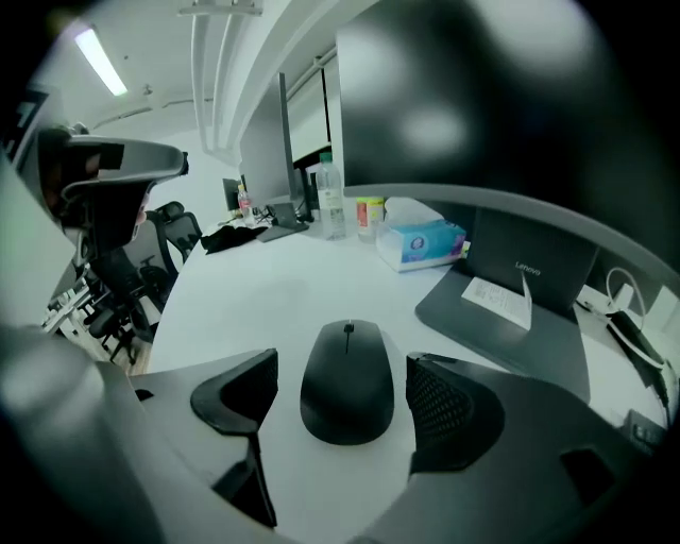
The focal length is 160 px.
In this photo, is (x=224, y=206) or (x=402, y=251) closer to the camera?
(x=402, y=251)

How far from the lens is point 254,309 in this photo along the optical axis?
0.202 metres

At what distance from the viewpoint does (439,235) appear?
22.0 centimetres

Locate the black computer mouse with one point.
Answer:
[349,381]

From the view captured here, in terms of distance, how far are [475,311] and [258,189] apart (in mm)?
691

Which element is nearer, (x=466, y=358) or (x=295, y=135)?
(x=466, y=358)

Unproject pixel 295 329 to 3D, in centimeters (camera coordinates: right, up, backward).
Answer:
(-5.0, -6.3, -16.7)

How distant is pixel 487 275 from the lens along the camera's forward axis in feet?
0.582

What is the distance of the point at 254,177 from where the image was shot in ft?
1.716

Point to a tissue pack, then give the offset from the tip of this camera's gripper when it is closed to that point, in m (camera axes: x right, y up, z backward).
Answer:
(424, 248), offset (0.130, 0.090, -0.116)

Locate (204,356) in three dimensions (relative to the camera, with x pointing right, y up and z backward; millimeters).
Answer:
(-153, -94, -135)

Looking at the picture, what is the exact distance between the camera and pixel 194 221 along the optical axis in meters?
1.256

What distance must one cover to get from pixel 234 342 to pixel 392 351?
16.8 cm

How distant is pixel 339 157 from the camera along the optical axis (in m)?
0.797

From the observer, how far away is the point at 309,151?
38.12 inches

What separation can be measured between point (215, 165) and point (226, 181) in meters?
1.500

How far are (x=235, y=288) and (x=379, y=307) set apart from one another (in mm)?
247

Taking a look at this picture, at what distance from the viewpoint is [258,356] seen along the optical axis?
0.267 feet

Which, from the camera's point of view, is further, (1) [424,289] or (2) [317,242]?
(2) [317,242]
